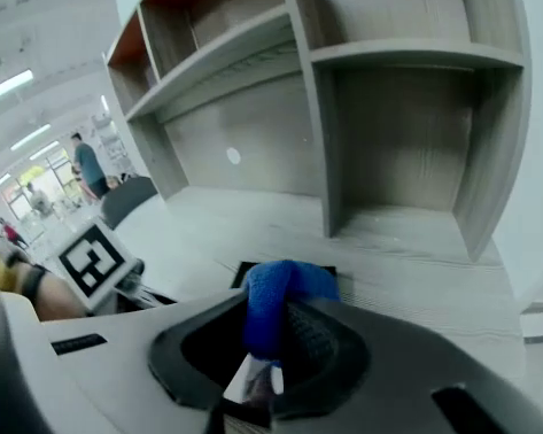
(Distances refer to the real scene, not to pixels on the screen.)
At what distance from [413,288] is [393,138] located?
0.816 ft

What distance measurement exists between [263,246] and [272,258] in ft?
0.123

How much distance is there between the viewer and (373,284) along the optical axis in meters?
0.218

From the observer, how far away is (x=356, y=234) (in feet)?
0.970

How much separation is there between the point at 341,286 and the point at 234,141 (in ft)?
1.391

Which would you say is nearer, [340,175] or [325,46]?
[325,46]

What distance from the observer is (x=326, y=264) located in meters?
0.264

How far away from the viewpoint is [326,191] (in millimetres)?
249

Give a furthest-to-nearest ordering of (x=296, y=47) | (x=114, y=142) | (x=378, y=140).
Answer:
(x=114, y=142) > (x=378, y=140) > (x=296, y=47)

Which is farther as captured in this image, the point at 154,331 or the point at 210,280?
the point at 210,280

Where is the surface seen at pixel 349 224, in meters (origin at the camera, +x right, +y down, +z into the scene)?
(0.150, 0.016, 0.320)

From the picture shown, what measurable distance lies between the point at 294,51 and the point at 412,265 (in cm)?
40.1

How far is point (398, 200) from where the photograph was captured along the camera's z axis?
12.62 inches

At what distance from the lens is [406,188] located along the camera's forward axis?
0.979ft

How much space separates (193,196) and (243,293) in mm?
574

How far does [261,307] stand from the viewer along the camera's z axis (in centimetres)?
8.7

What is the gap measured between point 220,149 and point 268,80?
25.6 centimetres

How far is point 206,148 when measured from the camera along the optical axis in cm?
51.6

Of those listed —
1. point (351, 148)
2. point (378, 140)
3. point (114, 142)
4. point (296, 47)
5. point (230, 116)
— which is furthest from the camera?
point (114, 142)

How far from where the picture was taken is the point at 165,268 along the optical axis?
33.2 centimetres

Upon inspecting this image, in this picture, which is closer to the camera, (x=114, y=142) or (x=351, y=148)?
(x=351, y=148)

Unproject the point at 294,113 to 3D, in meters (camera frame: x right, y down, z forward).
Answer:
(0.049, -0.213, 0.319)

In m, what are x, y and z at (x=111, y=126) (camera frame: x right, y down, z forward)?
(-3.668, -1.985, 2.757)
